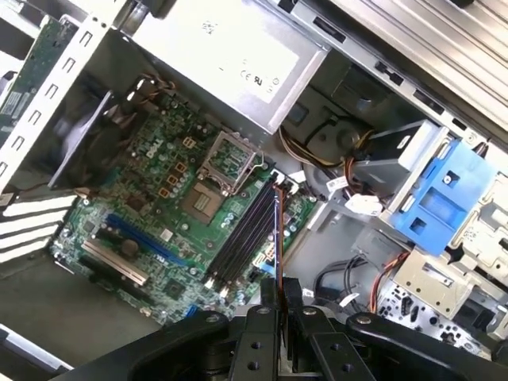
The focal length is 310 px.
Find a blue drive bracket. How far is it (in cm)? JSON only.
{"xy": [454, 182], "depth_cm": 23.8}
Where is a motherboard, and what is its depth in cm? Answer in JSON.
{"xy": [175, 236], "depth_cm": 38.6}
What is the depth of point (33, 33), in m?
0.357
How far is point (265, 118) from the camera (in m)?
0.240
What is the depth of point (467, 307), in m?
0.276
